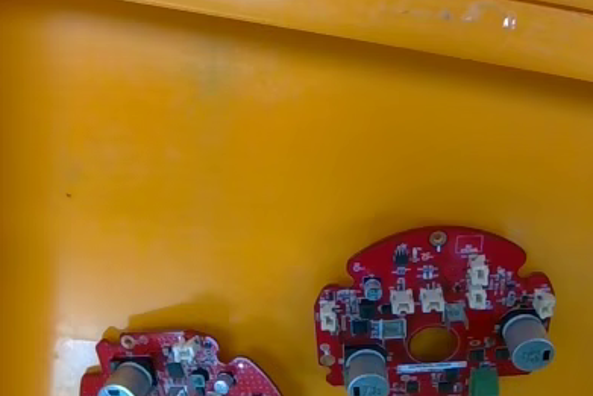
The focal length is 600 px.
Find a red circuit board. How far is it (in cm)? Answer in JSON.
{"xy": [448, 269], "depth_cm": 22.0}
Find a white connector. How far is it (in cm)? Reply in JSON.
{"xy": [429, 299], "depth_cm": 21.9}
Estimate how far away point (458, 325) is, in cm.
23.3
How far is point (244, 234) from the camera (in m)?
0.228
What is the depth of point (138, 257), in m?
0.230
